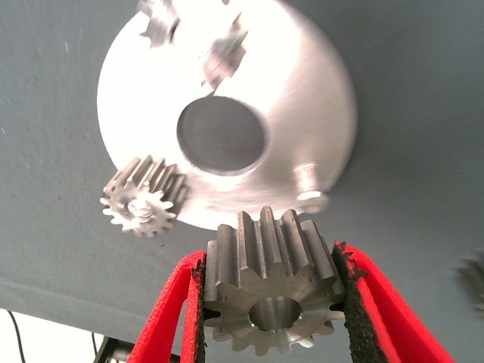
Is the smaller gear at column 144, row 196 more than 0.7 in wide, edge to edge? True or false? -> true
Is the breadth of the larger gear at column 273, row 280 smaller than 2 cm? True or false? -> false
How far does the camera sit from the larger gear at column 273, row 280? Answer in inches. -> about 3.1 in
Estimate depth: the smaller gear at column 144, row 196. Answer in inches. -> about 6.0 in
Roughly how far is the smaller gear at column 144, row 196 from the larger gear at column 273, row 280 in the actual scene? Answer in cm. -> about 9.8 cm
